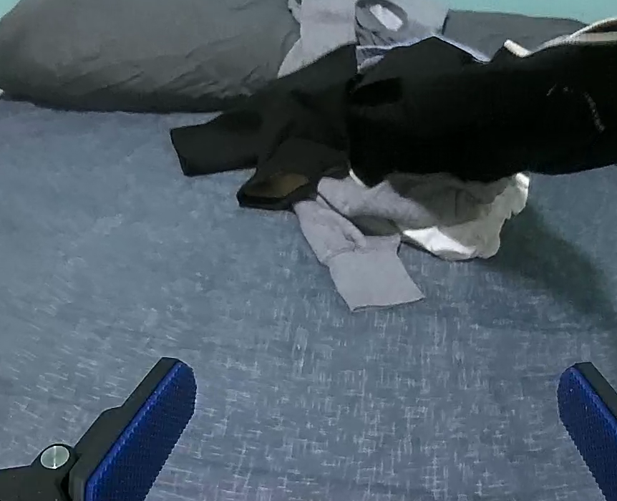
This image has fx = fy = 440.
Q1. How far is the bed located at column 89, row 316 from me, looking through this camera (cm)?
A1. around 37.5 cm

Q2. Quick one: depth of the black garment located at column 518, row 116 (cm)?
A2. around 28.9 cm

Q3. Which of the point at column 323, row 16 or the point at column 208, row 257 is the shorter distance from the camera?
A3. the point at column 208, row 257

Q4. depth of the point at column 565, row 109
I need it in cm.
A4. around 25.2 cm

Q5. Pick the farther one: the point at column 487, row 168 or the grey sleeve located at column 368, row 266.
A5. the grey sleeve located at column 368, row 266

